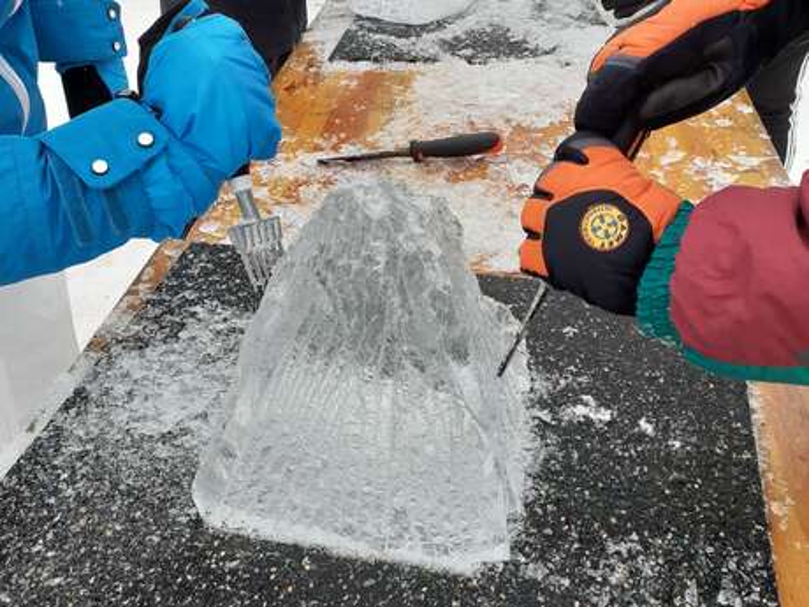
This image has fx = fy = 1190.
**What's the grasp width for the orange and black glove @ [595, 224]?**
4.5 inches

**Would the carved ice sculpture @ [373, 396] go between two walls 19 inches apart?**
yes

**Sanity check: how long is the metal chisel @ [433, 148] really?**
8.1 inches

